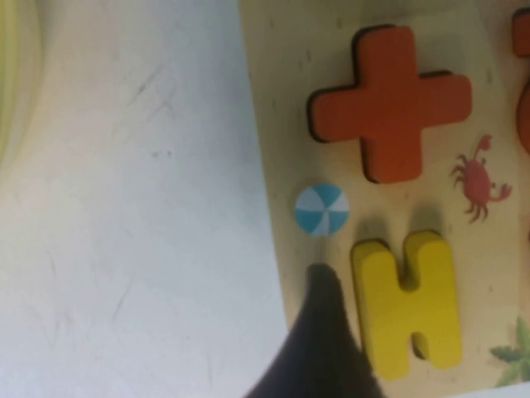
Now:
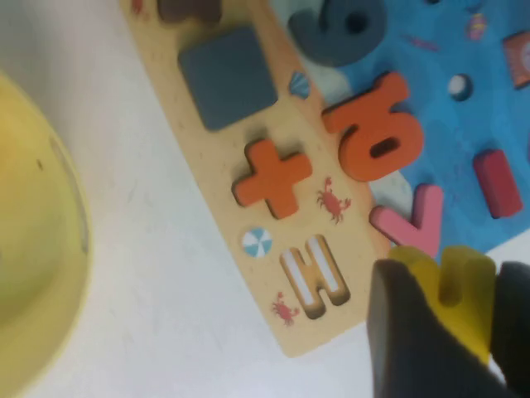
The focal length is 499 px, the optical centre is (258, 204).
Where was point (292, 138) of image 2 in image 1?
[450, 45]
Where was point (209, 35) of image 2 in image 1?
out of view
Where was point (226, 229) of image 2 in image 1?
[277, 173]
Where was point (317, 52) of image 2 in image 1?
out of view
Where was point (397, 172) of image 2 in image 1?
out of view
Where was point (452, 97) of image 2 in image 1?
out of view
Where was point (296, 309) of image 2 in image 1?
hidden
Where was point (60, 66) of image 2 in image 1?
out of view
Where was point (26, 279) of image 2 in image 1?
out of view
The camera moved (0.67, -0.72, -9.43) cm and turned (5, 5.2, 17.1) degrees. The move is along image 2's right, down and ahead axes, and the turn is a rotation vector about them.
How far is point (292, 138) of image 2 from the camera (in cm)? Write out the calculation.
In image 1: (450, 45)
Lens distortion: small
Without the rotation = (450, 45) rotated by (-5, -5.2, -17.1) degrees = (350, 55)
Shift in y = 55 − 138 = -83 px
Pixels from centre = 55 − 204 = -149 px
Depth = (focal length × move down − pixels from centre × move ahead) / shift = (499 × (-0.72) − (-149) × (-9.43)) / (-83) = (-359.28 − 1405.07) / (-83) = -1764.35 / (-83) = 21.3 cm
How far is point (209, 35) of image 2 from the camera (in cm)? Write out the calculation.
In image 1: out of view, so can't triangulate
Depth ≈ 20.0 cm
